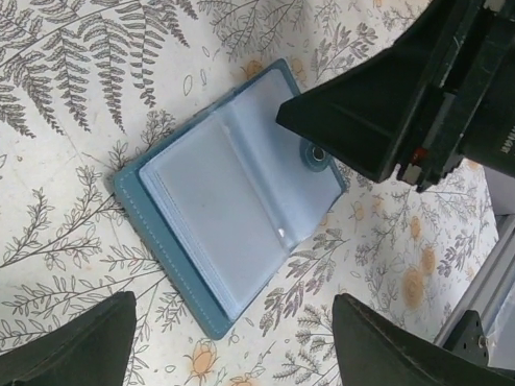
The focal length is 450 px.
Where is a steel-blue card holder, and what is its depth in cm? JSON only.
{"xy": [227, 194], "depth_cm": 24.8}
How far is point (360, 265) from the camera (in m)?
0.35
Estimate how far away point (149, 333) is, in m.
0.22
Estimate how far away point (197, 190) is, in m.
0.23
